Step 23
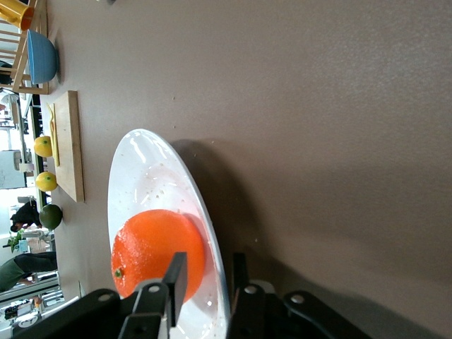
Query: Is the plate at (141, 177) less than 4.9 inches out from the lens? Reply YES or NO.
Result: NO
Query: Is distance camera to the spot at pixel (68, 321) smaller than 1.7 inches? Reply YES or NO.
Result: NO
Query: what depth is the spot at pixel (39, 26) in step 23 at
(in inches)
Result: ~31.4 inches
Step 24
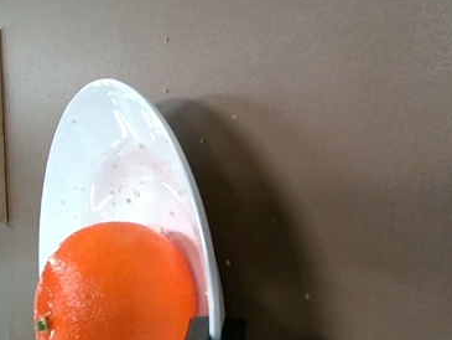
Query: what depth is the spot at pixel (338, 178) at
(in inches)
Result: ~6.0 inches
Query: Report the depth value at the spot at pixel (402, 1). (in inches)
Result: ~5.1 inches
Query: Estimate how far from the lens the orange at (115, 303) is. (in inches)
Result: ~6.6 inches
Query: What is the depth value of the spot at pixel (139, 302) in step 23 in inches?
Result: ~4.3 inches
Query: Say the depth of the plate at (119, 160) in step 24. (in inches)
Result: ~9.7 inches
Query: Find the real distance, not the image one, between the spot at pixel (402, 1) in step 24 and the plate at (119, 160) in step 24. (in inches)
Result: ~6.4 inches
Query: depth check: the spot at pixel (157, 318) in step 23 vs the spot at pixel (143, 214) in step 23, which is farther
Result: the spot at pixel (143, 214) in step 23
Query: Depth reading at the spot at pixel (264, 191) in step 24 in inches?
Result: ~7.2 inches
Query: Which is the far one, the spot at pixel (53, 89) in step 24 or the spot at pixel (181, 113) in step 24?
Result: the spot at pixel (53, 89) in step 24
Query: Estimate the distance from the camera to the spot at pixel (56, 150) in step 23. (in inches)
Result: ~29.4 inches
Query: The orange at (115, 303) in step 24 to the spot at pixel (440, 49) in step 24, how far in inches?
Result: ~5.1 inches
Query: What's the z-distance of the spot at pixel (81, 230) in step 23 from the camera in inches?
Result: ~26.4 inches
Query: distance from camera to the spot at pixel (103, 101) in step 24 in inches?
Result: ~8.7 inches
